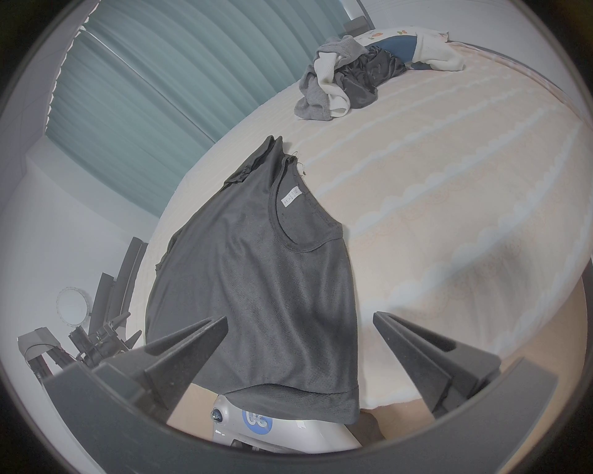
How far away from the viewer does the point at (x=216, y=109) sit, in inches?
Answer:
Approximately 44.9 in.
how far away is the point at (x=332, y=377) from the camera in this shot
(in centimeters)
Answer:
I'd say 10.1 cm.
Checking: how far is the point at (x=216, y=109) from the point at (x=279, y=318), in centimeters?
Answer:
176.1 cm or so.
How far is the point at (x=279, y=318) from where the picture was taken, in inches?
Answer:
The camera is 5.9 in from the point at (x=279, y=318).
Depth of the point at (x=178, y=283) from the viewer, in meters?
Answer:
It's roughly 0.317 m from the lens.
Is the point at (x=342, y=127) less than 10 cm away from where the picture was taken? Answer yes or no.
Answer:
No.
